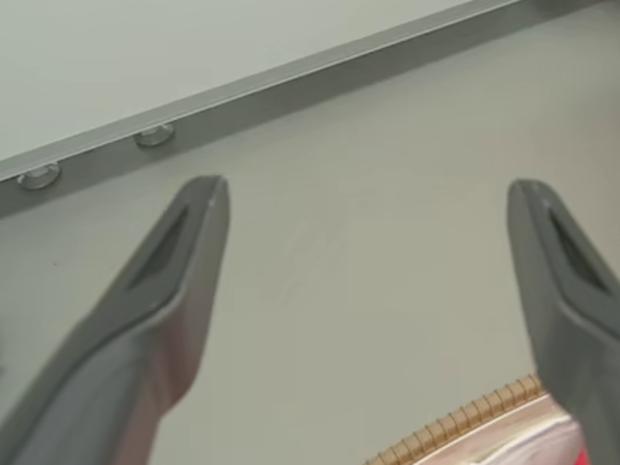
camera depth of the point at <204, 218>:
9.7 cm
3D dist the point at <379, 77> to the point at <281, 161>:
15.6 cm
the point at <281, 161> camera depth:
66.7 cm
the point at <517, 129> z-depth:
66.3 cm
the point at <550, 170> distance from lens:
62.6 cm
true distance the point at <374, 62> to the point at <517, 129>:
17.8 cm
